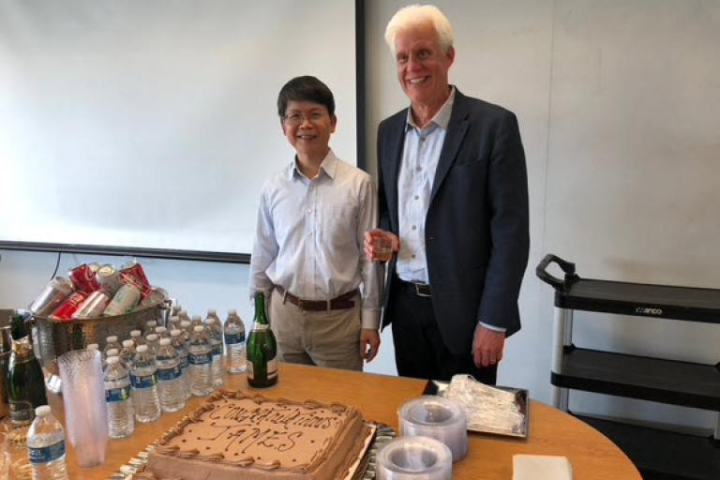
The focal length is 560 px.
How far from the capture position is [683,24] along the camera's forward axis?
215 centimetres

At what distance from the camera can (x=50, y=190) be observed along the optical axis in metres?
3.22

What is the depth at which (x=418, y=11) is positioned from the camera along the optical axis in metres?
1.66

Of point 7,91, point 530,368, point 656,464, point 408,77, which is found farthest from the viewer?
point 7,91

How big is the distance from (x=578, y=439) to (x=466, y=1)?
1.87 metres

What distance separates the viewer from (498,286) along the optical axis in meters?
1.68

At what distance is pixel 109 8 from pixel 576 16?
2.28m

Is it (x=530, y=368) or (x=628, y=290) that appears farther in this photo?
(x=530, y=368)

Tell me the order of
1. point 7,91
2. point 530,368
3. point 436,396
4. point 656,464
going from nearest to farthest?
point 436,396 < point 656,464 < point 530,368 < point 7,91

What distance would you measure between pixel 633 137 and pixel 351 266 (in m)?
1.32

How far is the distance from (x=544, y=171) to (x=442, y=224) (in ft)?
2.99

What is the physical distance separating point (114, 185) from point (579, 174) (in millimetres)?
2409

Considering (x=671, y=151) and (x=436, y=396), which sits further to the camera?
(x=671, y=151)

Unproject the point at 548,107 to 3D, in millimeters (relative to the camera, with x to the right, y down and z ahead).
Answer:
(802, -563, 2363)

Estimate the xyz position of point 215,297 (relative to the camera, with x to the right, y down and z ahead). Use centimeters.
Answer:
(-80, 32, 306)

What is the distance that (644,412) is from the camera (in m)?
2.45

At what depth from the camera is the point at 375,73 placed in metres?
2.58

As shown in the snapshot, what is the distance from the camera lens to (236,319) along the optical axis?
1.56m

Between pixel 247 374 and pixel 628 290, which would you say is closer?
pixel 247 374

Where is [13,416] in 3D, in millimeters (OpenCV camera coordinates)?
(-793, 404, 1273)

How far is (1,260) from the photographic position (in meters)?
3.44

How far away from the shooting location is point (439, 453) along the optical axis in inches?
40.0

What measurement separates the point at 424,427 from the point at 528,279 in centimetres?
156
